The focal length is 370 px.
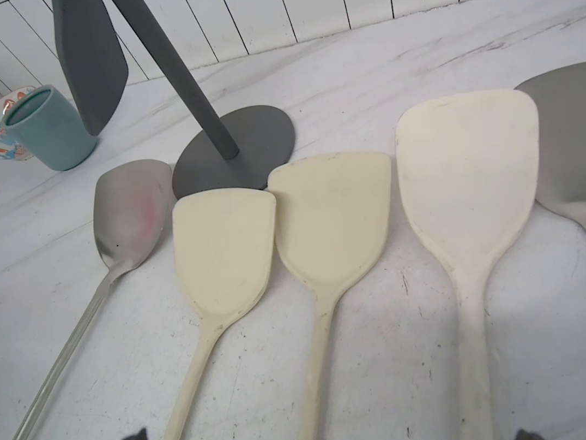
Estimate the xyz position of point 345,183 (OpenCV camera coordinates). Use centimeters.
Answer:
(3.9, -2.4, 26.6)

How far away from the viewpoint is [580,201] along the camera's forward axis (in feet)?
0.705

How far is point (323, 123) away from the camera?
1.241ft

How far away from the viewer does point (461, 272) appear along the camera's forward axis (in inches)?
8.58

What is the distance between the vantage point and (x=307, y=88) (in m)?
0.425

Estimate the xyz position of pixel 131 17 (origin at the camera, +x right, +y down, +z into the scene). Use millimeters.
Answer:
(-118, -138, 294)

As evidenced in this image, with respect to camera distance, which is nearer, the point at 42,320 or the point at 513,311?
the point at 513,311

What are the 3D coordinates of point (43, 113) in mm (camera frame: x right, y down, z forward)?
(-288, -113, 468)

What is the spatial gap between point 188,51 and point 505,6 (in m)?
0.426

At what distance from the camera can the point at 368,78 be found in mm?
394

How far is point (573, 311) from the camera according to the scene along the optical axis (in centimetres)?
18.9

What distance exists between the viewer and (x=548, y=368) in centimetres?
17.9

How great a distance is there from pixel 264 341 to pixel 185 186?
19.8 centimetres

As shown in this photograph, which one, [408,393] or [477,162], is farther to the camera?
[477,162]

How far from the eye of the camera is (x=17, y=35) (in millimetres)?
633

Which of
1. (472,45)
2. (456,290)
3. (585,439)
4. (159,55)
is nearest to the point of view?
(585,439)

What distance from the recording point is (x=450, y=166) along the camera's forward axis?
24.6cm

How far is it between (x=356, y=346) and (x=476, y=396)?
0.077 metres

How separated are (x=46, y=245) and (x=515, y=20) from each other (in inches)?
21.51

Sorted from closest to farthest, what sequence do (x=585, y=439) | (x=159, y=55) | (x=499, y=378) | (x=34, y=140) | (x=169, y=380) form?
(x=585, y=439), (x=499, y=378), (x=169, y=380), (x=159, y=55), (x=34, y=140)

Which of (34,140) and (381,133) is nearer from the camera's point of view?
(381,133)

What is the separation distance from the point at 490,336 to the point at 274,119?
11.55 inches

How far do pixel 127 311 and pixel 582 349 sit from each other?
0.335 m
